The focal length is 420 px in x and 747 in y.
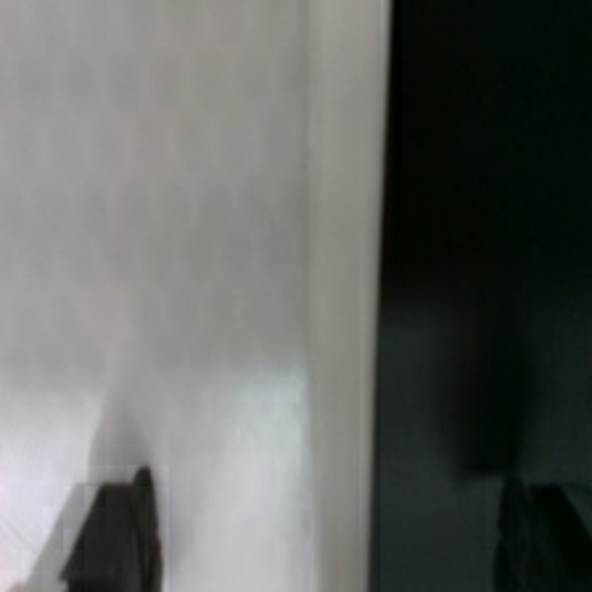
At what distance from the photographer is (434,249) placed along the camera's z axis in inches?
3.24

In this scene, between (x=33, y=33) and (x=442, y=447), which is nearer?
(x=33, y=33)

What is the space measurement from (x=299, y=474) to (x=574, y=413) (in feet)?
0.199

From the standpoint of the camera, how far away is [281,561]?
94 mm

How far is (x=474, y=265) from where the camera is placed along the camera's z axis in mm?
83

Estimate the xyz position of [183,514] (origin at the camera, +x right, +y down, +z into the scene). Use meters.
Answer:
(-0.025, 0.027, 0.091)

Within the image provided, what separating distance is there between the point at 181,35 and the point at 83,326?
3.7 cm

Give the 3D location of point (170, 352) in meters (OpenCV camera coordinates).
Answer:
(-0.026, 0.007, 0.083)

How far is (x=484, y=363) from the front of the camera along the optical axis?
0.088m

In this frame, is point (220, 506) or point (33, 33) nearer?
point (33, 33)

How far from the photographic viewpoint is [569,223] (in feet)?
0.270

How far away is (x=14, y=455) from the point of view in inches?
3.34

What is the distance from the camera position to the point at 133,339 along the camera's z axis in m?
0.082

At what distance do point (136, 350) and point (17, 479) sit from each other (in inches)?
1.19

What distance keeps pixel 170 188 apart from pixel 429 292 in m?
0.051

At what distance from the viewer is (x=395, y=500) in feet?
0.310

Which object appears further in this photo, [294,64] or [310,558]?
[310,558]

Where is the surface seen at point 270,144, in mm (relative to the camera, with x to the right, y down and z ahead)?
(-5, -15, 75)

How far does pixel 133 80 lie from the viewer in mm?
72

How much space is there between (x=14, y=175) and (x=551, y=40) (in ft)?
0.315

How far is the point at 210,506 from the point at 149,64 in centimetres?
5.2
